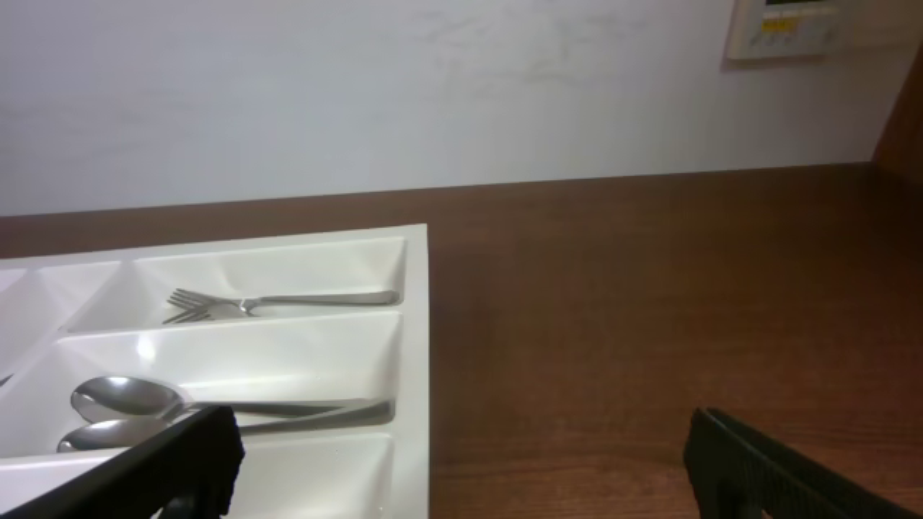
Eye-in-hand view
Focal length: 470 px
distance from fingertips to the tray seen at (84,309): 38.9 centimeters.
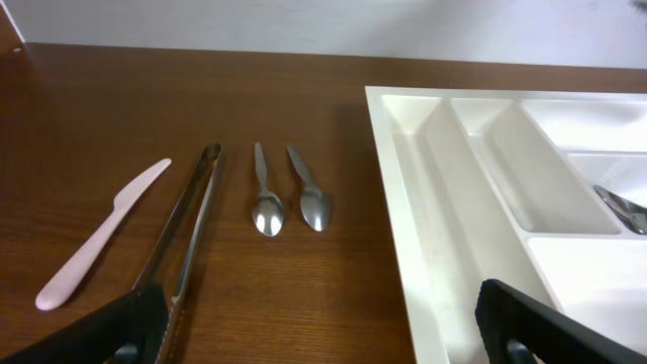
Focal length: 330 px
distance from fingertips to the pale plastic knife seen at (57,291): 24.5 centimeters.
